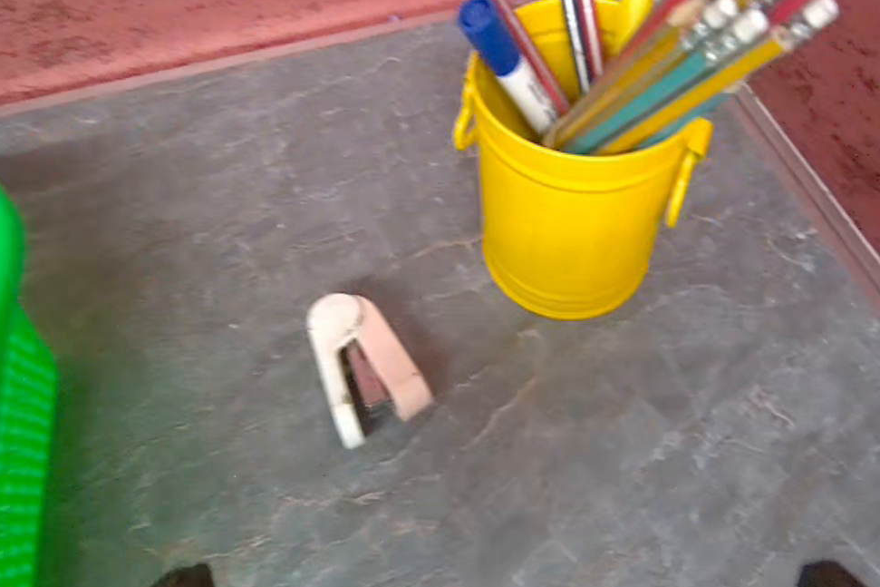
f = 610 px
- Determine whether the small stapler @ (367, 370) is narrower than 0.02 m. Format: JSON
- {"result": false}
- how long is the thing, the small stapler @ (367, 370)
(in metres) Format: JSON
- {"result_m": 0.060}
